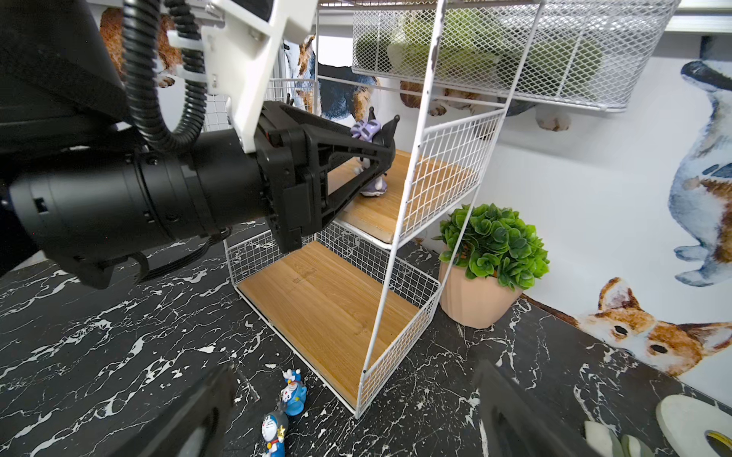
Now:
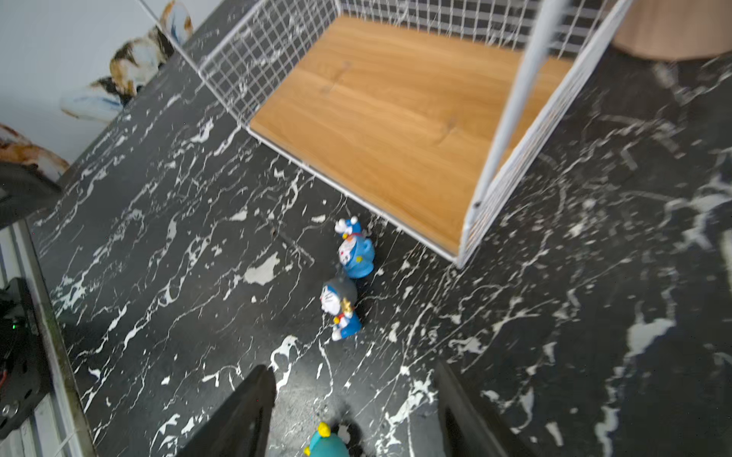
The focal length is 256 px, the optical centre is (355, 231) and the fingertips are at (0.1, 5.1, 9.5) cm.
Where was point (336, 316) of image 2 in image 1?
[269, 442]
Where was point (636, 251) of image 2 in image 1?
[445, 424]
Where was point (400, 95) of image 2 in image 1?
[340, 299]
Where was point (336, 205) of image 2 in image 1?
[285, 359]
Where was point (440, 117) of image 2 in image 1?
[359, 319]
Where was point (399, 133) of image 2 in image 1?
[335, 321]
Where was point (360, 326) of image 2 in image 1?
[284, 454]
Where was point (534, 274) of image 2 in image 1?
[397, 430]
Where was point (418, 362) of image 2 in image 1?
out of view
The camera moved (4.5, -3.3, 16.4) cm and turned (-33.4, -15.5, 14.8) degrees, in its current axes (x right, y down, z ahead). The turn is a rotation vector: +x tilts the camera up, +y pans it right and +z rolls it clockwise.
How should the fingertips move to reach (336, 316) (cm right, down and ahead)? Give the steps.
In image 1: (269, 442)
Lens distortion: small, but non-square pixels can throw off triangulation
Depth ≈ 20.0 cm
Right of the camera ≈ -1.5 cm
Down from the camera ≈ 6.2 cm
Offset = (right, down, depth) − fingertips = (-1.5, 6.2, 20.0) − (0.1, 5.1, 9.5) = (-1.6, 1.1, 10.5) cm
Would the fingertips close on that exact spot? no
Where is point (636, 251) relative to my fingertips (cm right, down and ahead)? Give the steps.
In image 1: (445, 424)
Lens distortion: small
Without the rotation = (445, 424) rotated by (33.4, 15.5, -14.8) degrees = (533, 226)
Parallax in x = 533 − 636 = -103 px
Pixels from centre = 533 − 355 = 178 px
Depth = (focal length × move right − pixels from centre × move ahead) ÷ parallax = (256 × 4.5 − 178 × 16.4) ÷ (-103) = (1152 − 2919.2) ÷ (-103) = -1767.2 ÷ (-103) = 17.2 cm
Right of the camera = (x − centre x) × depth ÷ focal length = (636 − 355) × 17.2 ÷ 256 = 18.9 cm
Down from the camera = (y − centre y) × depth ÷ focal length = (251 − 231) × 17.2 ÷ 256 = 1.3 cm
Offset = (right, down, depth) − fingertips = (18.9, 1.3, 17.2) − (0.1, 5.1, 9.5) = (18.8, -3.8, 7.7) cm
Would the fingertips close on that exact spot? no
